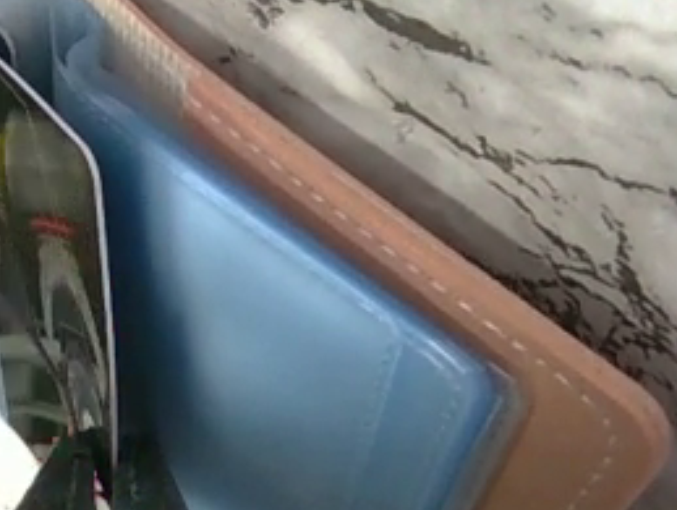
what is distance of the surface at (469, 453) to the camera 10.8 cm.
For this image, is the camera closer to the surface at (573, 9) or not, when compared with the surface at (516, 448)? Yes.
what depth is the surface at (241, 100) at 11.1 cm.
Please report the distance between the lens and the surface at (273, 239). 11.1 cm.
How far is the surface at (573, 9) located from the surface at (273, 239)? 4.0 cm.
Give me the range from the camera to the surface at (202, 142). 11.7 cm.
